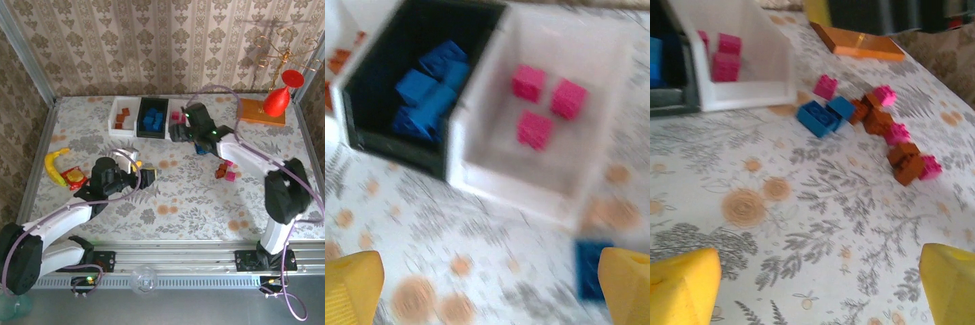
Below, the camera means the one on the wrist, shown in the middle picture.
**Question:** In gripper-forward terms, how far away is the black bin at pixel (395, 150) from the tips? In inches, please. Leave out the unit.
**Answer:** 6.9

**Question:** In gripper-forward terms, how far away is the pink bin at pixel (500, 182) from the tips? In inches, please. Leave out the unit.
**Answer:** 5.1

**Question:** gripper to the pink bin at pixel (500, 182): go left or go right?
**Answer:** right

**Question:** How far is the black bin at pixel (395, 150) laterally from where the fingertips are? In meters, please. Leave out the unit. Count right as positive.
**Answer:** -0.092

